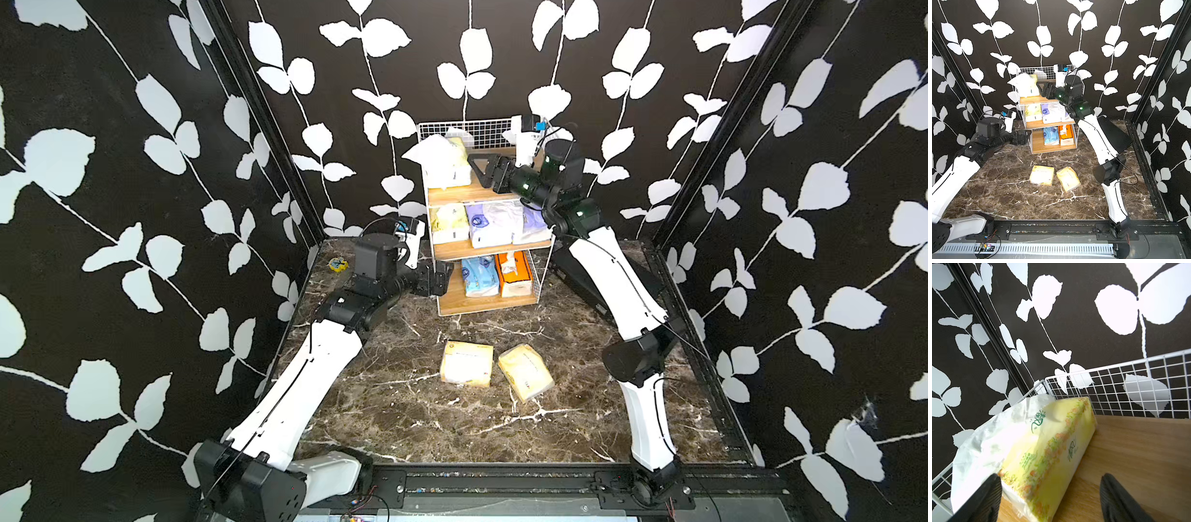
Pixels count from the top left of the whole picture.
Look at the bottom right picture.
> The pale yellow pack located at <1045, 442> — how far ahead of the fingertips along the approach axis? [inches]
1.5 inches forward.
